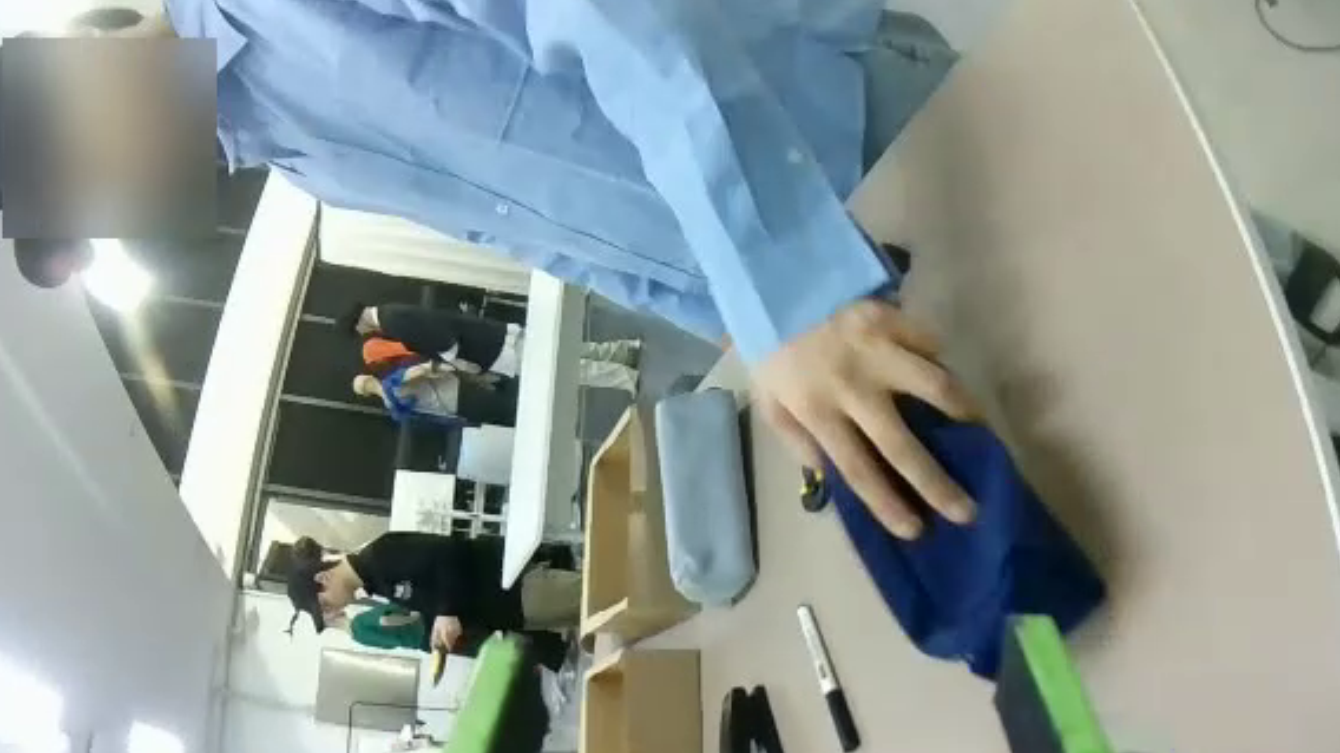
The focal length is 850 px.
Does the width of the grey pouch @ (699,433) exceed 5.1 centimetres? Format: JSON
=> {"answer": true}
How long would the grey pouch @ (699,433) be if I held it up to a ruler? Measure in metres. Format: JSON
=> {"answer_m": 0.217}
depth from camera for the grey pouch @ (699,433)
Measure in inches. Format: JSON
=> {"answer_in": 33.1}
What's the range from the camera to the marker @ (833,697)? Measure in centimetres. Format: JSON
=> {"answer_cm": 61.1}
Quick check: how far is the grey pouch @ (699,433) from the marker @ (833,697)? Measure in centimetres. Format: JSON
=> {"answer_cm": 31.9}
